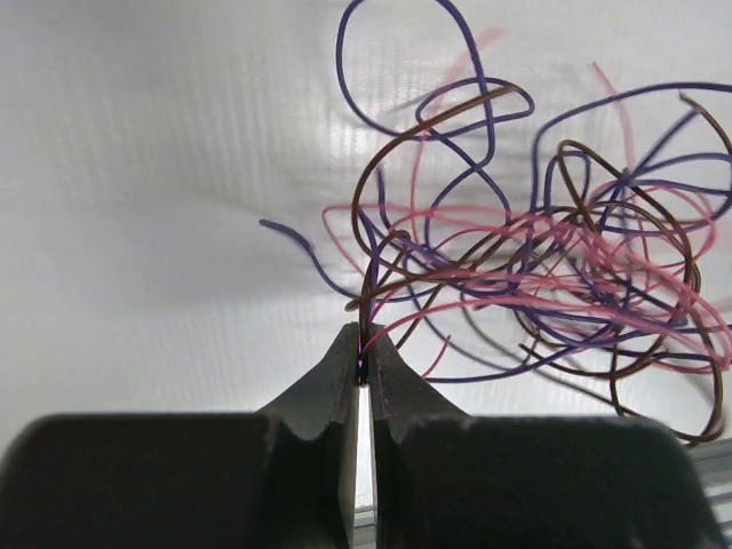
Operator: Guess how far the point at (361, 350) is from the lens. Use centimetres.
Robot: Approx. 11.8 cm.
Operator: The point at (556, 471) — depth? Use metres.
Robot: Approx. 0.030 m.
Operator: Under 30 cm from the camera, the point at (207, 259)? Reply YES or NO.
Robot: YES.
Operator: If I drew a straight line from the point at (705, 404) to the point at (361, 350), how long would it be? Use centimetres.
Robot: Approx. 25.8 cm.
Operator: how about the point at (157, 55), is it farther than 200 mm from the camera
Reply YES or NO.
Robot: NO.
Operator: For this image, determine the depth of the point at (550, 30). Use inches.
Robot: Approx. 6.3 in.
